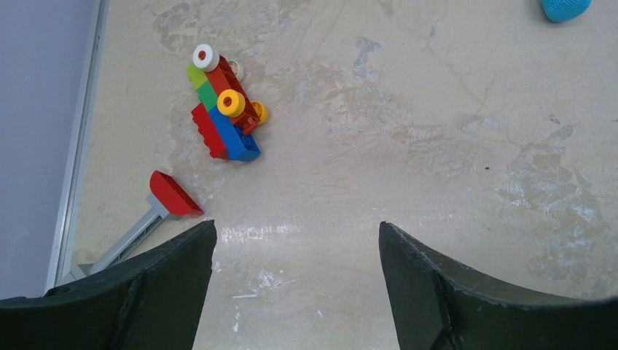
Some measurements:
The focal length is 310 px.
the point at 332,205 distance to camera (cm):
34.9
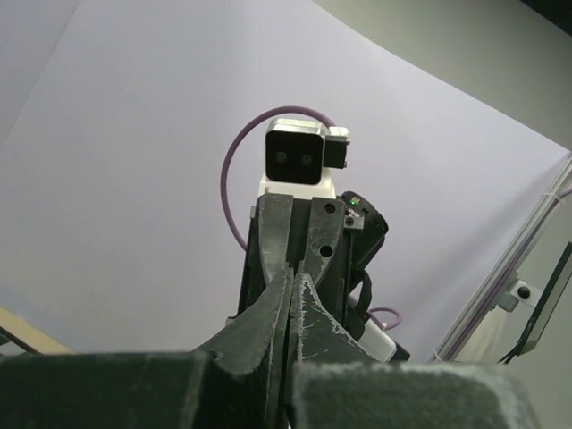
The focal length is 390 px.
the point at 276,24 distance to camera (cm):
80.6
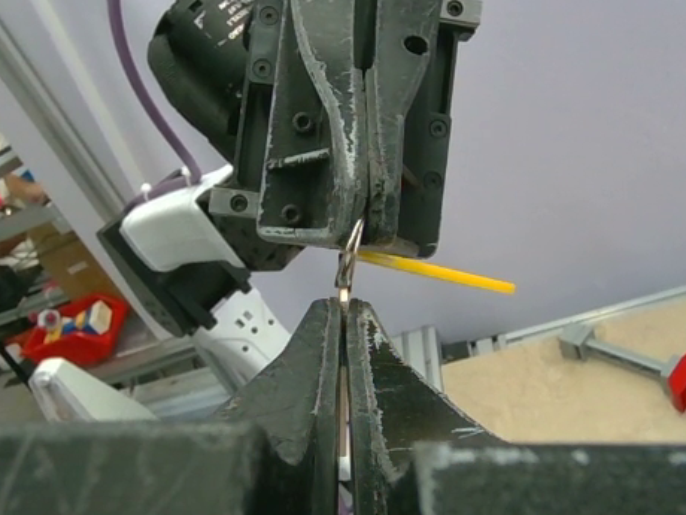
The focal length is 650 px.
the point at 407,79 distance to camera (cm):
18.2
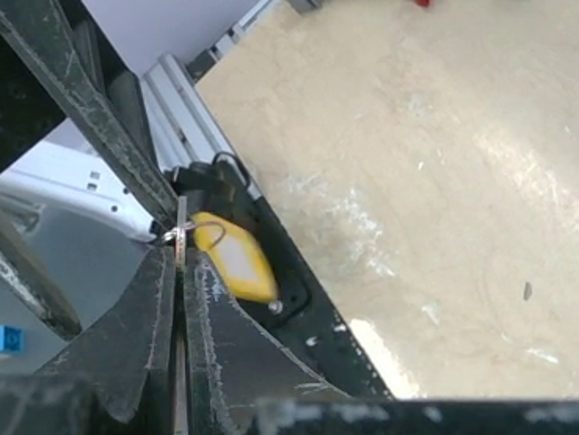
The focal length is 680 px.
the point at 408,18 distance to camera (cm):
71.0
